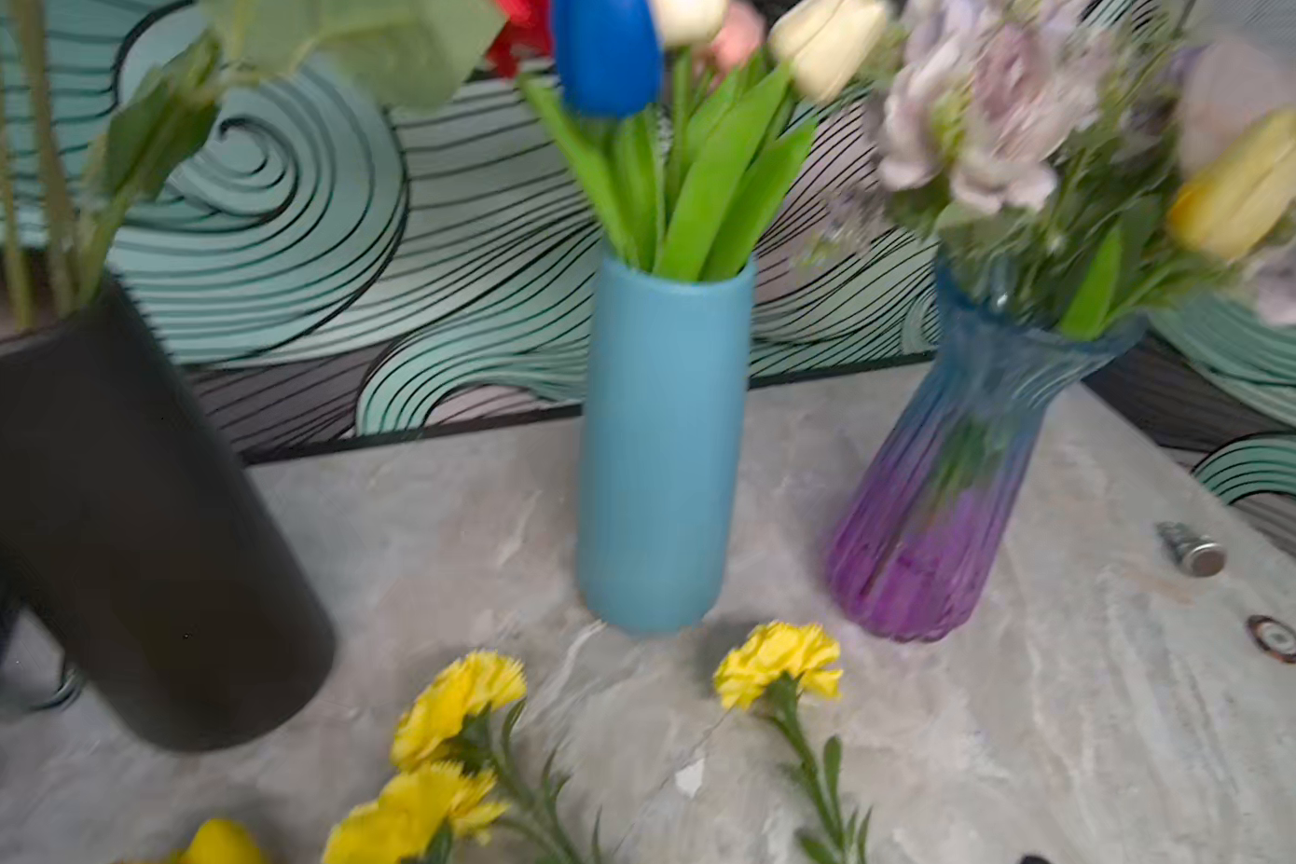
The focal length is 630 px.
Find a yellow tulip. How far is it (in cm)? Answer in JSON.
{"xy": [1245, 180], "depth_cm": 21.6}
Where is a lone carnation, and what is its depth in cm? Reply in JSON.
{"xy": [780, 659], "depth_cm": 35.7}
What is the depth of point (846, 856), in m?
0.322
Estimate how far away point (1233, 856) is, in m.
0.368
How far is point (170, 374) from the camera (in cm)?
23.9
